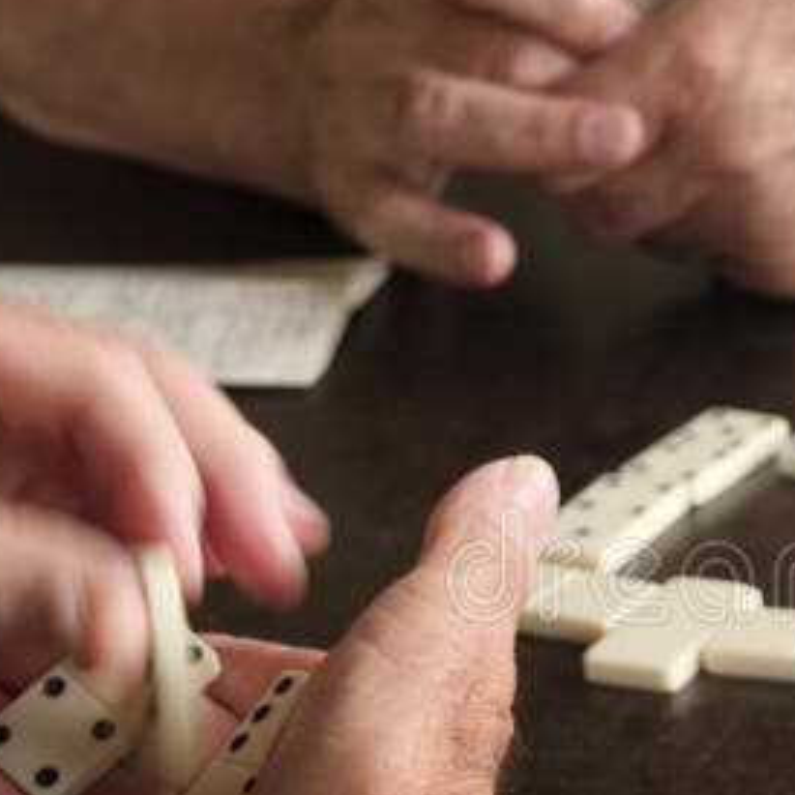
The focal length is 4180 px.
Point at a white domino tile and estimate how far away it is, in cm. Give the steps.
Pixel: (169, 677)
Endpoints: (161, 546), (175, 787)
Apparent size = sqrt((175 - 161)^2 + (787 - 546)^2) = 241 px
Physical size ≈ 4.9 cm
Depth = focal length * physical size / apparent size = 4180 * 4.9 / 241 = 85.0 cm
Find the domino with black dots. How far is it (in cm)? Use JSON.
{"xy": [56, 738], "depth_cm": 85.0}
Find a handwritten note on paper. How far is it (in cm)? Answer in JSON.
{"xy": [207, 309], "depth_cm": 115.9}
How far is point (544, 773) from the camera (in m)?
0.890
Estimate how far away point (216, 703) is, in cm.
88.2
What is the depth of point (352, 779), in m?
0.786
